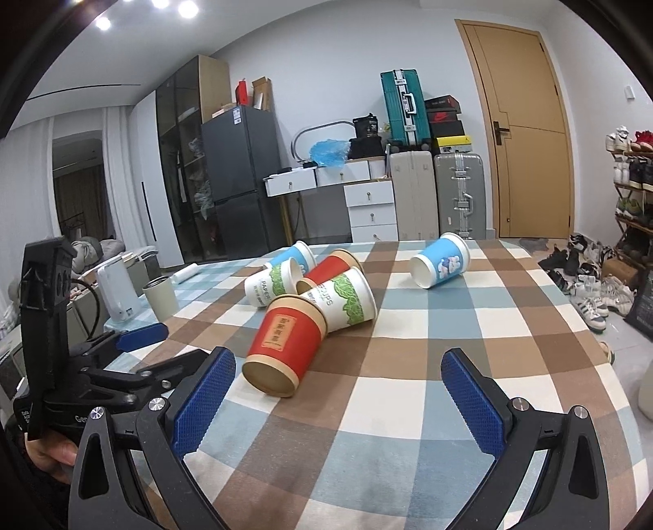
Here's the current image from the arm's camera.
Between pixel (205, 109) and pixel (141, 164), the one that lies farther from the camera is pixel (141, 164).
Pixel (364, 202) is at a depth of 2.06 m.
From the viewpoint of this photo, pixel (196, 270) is 1.03 m away.
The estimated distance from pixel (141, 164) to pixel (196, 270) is 3.29 m.
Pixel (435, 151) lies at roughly 1.92 m from the camera.
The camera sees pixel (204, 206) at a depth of 2.68 m.
